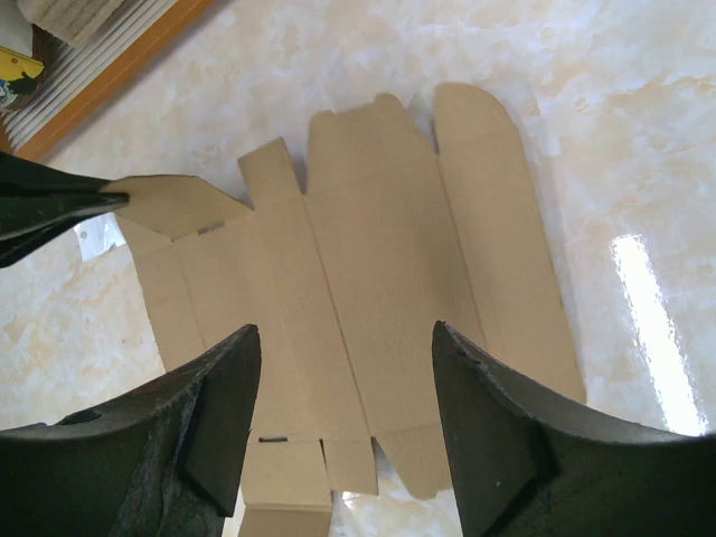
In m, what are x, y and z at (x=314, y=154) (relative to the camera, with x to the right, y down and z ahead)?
(-0.030, -0.081, 0.304)

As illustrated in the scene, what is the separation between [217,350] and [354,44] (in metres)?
0.294

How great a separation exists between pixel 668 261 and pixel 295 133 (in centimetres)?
27.3

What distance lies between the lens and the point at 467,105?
28.3 cm

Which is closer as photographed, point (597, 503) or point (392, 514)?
point (597, 503)

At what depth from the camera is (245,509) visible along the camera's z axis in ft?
1.187

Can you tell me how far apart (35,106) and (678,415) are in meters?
0.637

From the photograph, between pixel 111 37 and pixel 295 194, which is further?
pixel 111 37

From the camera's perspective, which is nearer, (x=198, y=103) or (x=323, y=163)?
(x=323, y=163)

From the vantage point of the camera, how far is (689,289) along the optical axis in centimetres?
25.1

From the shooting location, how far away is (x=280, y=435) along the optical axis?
346 millimetres

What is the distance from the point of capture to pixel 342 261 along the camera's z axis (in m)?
0.307

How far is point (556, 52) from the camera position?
0.916 ft

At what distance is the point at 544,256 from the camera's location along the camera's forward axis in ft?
0.907

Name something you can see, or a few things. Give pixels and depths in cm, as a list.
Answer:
- sheet [369,291]: 30.4 cm

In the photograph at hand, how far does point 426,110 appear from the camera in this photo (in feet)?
1.021

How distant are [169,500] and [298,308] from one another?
252 millimetres

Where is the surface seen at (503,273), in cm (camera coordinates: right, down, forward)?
(9.5, 0.1, 28.3)
